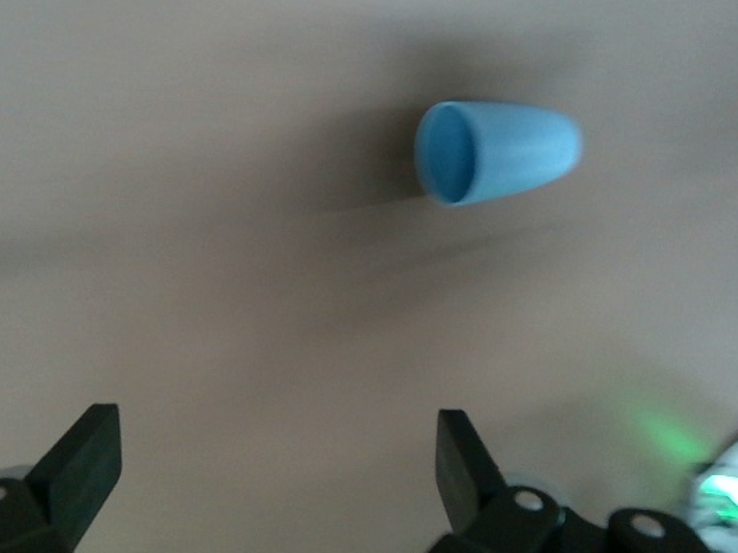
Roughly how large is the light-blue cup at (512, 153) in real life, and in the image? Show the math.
Physical size ≈ 13.0 cm
Edges: (416, 153), (581, 153)
Size in the image = 581 − 416 = 165 px
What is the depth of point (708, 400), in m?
0.67
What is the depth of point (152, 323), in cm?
41.2
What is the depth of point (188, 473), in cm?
47.4
